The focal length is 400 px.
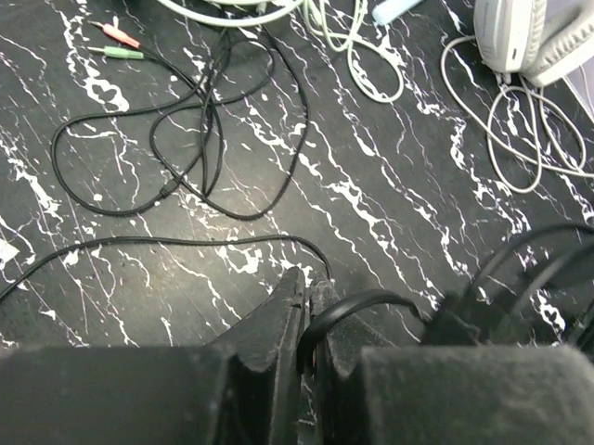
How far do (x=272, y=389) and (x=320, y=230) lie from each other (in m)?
0.367

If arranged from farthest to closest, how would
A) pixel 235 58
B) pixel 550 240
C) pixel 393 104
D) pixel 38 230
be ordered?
pixel 550 240
pixel 393 104
pixel 235 58
pixel 38 230

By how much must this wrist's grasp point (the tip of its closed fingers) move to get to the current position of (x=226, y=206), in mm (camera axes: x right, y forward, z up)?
(-70, 239, 35)

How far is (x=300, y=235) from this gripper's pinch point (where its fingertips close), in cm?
25.6

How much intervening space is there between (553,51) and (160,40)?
45.2 cm

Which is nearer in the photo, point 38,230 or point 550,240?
point 38,230

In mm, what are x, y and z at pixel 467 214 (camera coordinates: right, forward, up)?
(204, 472, 9)

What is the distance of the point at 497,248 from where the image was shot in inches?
18.76

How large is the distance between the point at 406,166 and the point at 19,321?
0.399 m

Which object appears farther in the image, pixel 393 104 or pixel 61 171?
pixel 393 104

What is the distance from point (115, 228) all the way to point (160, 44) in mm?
186

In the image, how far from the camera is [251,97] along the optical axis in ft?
1.368

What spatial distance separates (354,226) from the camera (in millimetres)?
424

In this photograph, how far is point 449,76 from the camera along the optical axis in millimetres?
503

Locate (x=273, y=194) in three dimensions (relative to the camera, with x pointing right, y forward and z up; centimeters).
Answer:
(-2.3, 40.5, 2.8)

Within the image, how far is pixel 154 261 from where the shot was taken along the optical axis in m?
0.360

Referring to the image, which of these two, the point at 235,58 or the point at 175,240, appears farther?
the point at 235,58

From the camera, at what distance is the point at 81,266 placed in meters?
0.343

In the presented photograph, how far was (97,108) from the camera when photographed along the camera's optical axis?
370mm

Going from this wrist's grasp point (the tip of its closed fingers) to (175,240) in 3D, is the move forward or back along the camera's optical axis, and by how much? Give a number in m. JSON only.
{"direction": "forward", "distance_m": 0.218}

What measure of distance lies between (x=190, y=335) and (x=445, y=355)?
35.3cm

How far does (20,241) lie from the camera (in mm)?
333

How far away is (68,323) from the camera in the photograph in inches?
13.07

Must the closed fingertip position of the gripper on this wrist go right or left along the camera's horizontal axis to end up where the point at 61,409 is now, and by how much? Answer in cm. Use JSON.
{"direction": "left", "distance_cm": 2.2}

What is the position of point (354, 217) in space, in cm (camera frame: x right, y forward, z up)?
(6.1, 42.6, 0.5)

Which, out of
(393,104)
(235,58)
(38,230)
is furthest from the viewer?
(393,104)

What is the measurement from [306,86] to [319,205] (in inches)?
5.23
